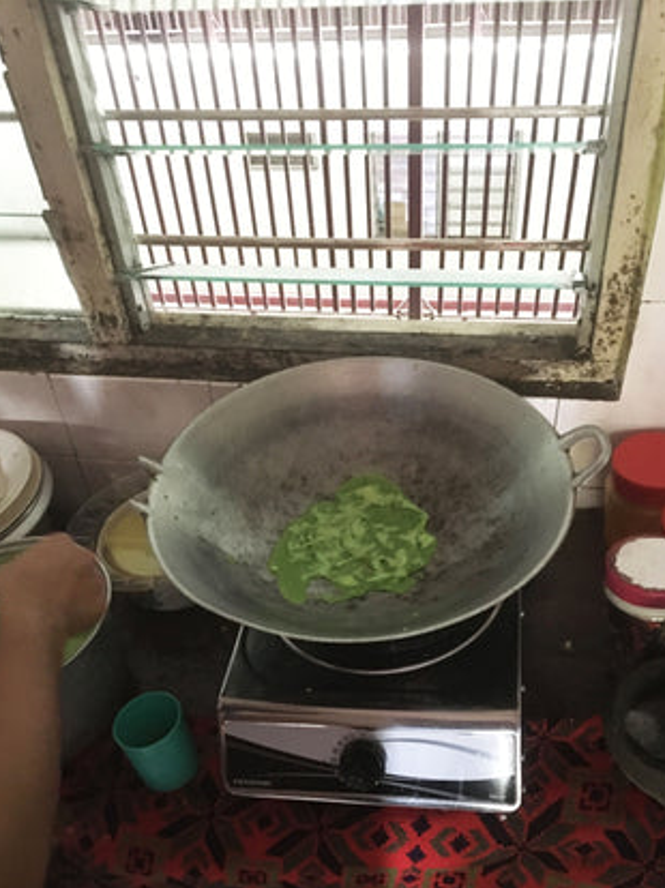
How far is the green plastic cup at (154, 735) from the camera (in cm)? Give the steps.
Edge pixels: (138, 694), (170, 791)
True size ~ 14.3 cm
Size in the image = sqrt((170 - 138)**2 + (791 - 694)**2) = 102 px
Focal length ~ 800 px
Depth = focal length * true size / size in the image = 800 * 14.3 / 102 = 112.2 cm
